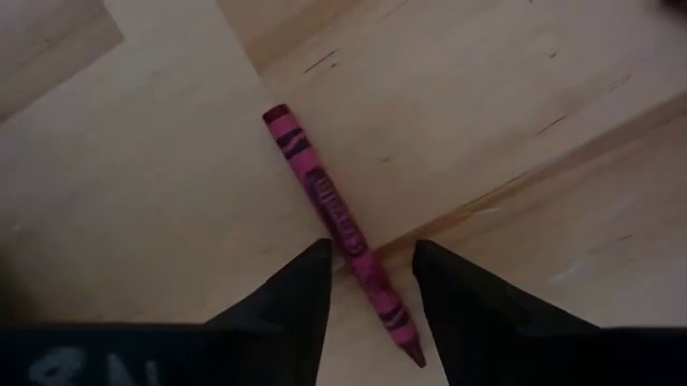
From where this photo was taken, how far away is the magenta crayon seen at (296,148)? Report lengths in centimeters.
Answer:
about 9.1 centimeters
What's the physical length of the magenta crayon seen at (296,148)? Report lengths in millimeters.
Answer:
about 86 millimeters
